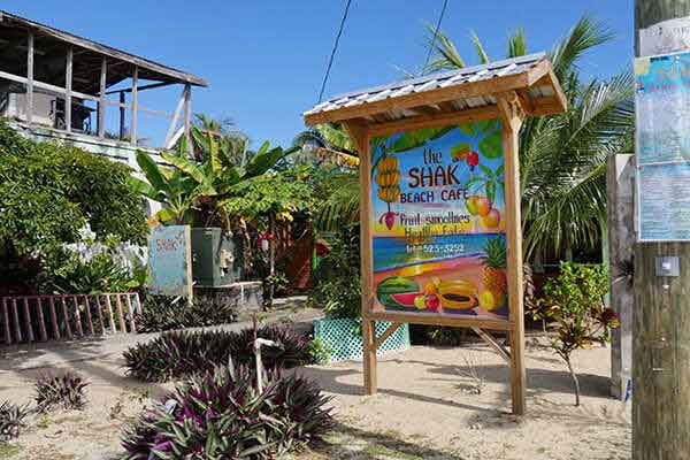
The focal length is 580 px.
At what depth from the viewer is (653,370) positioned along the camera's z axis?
2725 millimetres

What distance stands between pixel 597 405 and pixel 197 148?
17.9 meters

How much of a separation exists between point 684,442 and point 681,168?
4.11 feet

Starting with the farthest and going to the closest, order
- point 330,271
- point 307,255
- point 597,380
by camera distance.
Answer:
point 307,255, point 330,271, point 597,380

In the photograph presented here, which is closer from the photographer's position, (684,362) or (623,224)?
(684,362)

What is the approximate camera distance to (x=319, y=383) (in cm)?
697

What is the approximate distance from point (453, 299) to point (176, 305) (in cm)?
795

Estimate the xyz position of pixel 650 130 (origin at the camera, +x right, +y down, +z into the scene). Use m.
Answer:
(1.45, -0.47, 2.77)

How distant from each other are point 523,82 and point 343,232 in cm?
582

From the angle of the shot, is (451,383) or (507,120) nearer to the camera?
(507,120)

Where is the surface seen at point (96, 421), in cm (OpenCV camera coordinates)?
(-245, 189, 574)

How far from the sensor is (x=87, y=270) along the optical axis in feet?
39.1

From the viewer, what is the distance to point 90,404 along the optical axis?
6340 millimetres

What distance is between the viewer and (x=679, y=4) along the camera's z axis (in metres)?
2.70

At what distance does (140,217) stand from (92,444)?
4.67 meters

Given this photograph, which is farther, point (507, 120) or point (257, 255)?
point (257, 255)

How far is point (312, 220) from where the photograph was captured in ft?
48.9

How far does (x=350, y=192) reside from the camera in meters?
10.8

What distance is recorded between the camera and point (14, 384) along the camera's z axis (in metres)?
7.39

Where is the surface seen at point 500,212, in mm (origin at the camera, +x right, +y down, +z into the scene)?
(1474, -169, 5512)

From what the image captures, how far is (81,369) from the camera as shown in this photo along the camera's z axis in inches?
324

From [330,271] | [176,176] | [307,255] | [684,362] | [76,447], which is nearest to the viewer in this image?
[684,362]

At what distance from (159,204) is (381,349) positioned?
374 inches
